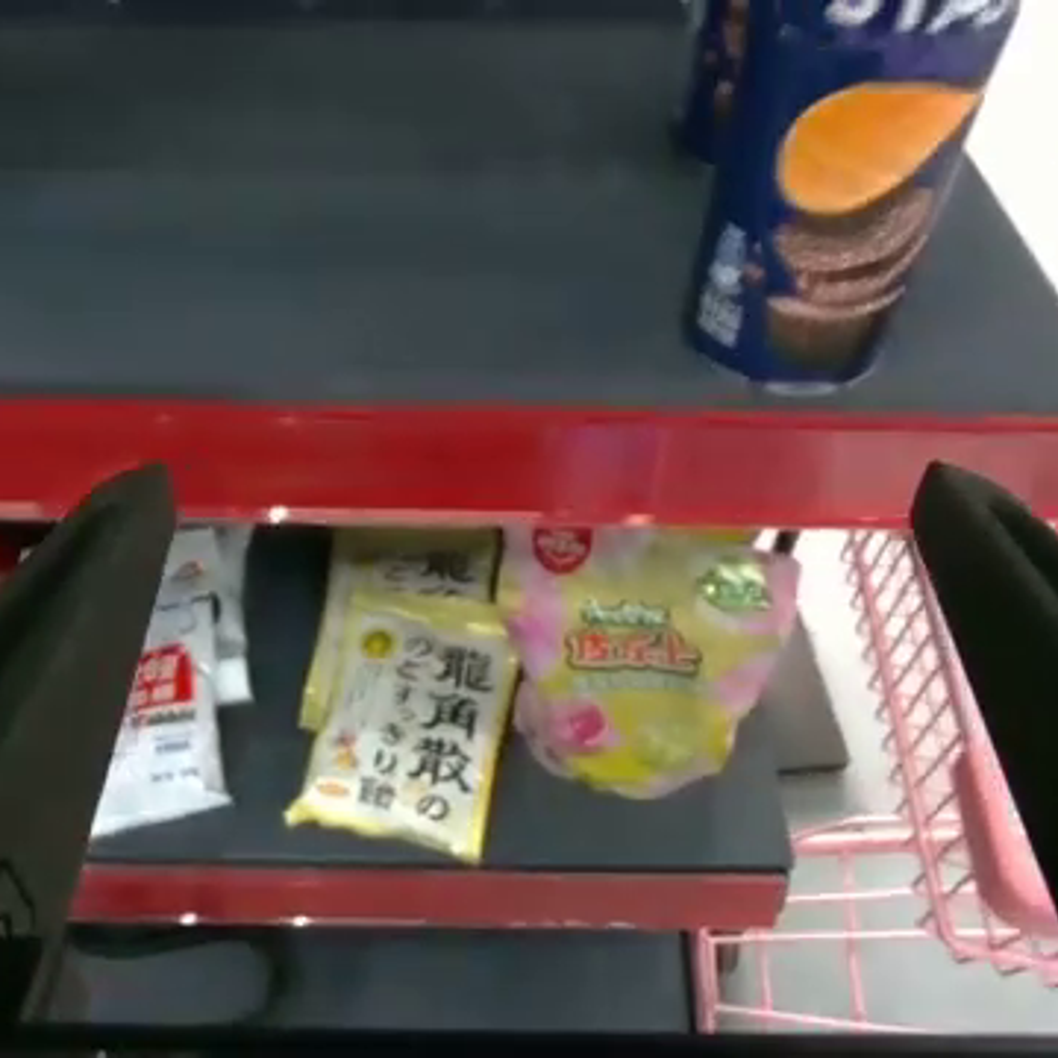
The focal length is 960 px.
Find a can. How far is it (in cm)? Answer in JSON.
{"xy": [862, 83], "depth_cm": 23.6}
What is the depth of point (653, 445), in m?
0.310
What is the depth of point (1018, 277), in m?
0.352
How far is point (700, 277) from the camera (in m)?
0.305
